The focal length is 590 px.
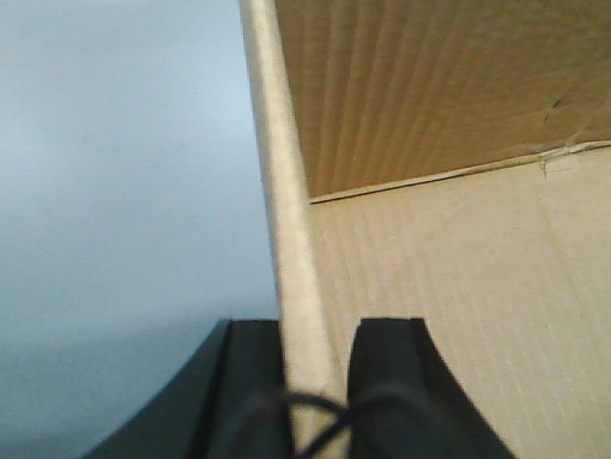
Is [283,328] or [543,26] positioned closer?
[283,328]

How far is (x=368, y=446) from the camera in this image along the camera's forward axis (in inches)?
3.01

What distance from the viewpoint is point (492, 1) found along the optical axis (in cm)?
19.2

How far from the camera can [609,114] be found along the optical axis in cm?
29.7

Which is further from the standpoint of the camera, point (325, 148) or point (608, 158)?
point (608, 158)

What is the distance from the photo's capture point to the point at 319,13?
16.9 centimetres

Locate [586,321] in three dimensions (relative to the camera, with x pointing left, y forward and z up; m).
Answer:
(-0.141, 0.301, -0.046)

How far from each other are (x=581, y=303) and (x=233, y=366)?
0.847ft

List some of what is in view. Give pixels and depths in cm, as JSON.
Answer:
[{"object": "carton", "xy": [481, 288], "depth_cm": 30.3}]

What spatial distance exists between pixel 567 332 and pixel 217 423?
25.8 cm

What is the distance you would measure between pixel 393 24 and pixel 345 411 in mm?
141

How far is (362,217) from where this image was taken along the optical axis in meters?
0.315

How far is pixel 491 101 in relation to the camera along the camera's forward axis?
0.864ft

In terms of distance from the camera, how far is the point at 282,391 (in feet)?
0.295

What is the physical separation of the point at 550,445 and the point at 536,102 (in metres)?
0.159

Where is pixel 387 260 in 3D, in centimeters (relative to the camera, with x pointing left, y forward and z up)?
(-4.2, 30.6, -1.6)

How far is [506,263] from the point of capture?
1.012 feet

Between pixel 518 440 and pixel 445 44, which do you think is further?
pixel 518 440
